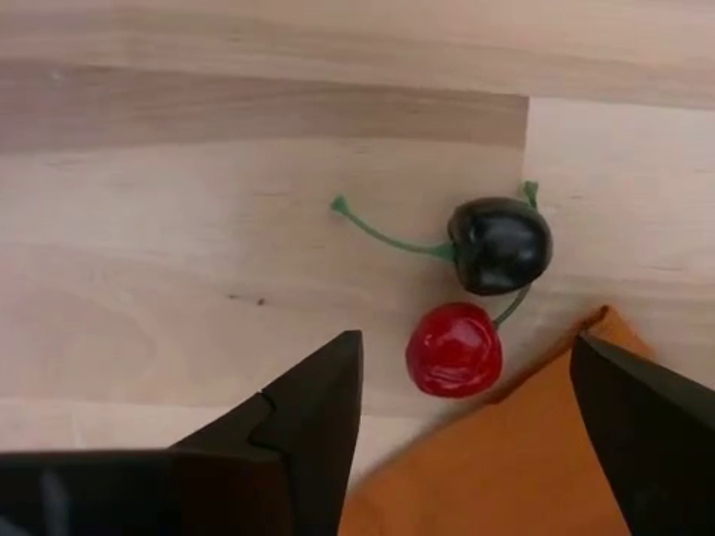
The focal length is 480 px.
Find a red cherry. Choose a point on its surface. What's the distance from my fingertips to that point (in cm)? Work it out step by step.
Where the fingertips would meet: at (463, 352), depth ≈ 10.9 cm
Red cherry: at (455, 349), depth ≈ 12.1 cm
Forward = object depth − fingertip depth = 12.1 − 10.9 = 1.2 cm
Right of the fingertips ≈ -0.1 cm
Down from the fingertips ≈ 0.1 cm
Straight-line distance = √(forward² + right² + down²) = √(1.2² + (-0.1)² + 0.1²) = 1.2 cm
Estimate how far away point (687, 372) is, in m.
0.144
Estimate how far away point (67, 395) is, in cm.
14.3
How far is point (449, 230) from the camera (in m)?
0.125
